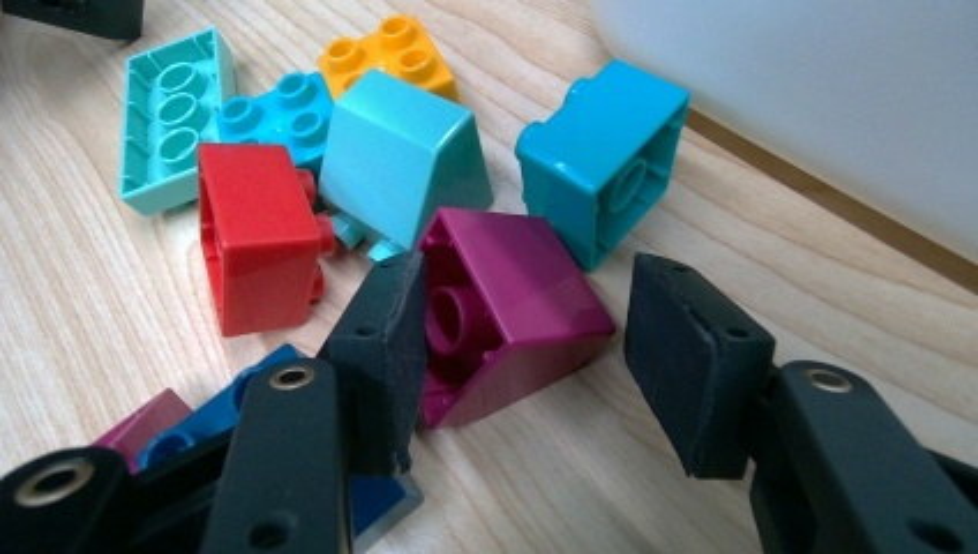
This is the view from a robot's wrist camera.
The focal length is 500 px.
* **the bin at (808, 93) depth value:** 0.096 m
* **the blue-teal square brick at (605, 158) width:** 0.038 m
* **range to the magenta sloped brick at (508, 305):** 0.080 m
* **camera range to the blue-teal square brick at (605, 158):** 0.095 m
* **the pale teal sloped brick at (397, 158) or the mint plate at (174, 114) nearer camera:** the pale teal sloped brick
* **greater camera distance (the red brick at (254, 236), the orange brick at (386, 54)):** the orange brick
